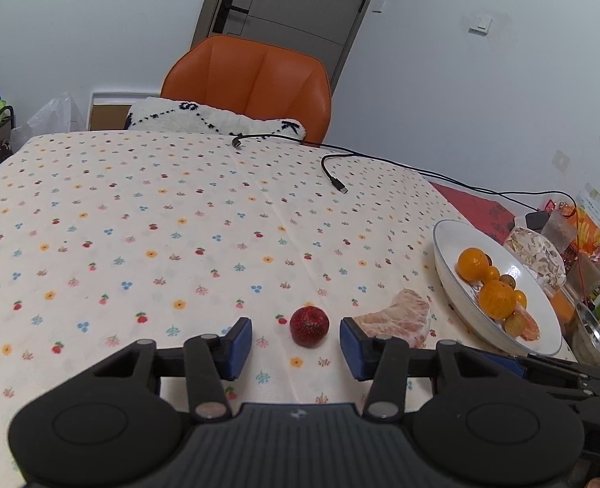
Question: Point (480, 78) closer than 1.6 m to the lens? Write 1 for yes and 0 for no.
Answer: 1

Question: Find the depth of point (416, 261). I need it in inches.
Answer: 11.9 in

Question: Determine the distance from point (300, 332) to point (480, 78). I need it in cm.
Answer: 116.8 cm

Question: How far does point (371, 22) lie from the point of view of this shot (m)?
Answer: 1.295 m

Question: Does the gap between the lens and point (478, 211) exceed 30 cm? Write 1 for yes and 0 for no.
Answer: 1

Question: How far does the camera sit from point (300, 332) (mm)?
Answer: 171 mm

